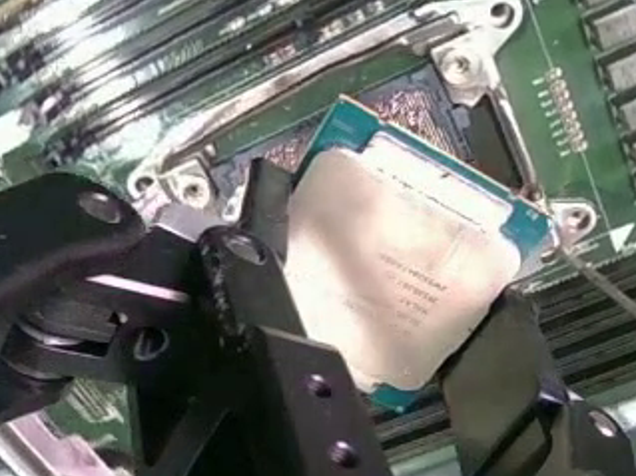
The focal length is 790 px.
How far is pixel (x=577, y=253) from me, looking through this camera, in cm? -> Roughly 20.7 centimeters from the viewpoint.
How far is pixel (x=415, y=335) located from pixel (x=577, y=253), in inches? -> My estimate is 2.9 inches.
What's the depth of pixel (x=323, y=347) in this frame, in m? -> Pixel (x=323, y=347) sits about 0.096 meters away.
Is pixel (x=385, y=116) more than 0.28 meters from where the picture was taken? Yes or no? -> No.
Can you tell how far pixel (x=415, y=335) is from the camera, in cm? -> 15.4 centimeters.
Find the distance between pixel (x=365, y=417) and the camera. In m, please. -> Depth: 0.088 meters.
